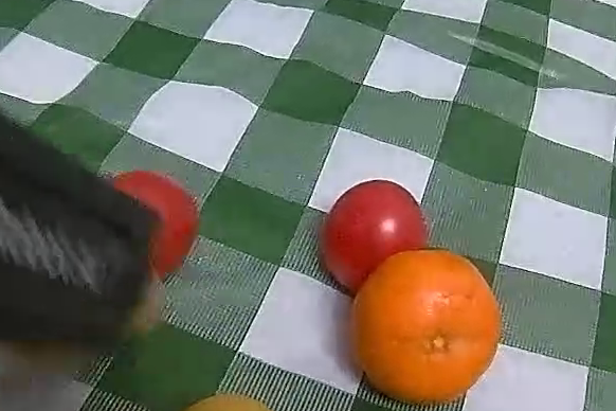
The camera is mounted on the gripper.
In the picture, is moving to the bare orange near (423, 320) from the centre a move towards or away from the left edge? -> away from
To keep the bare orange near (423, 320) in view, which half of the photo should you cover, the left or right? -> left
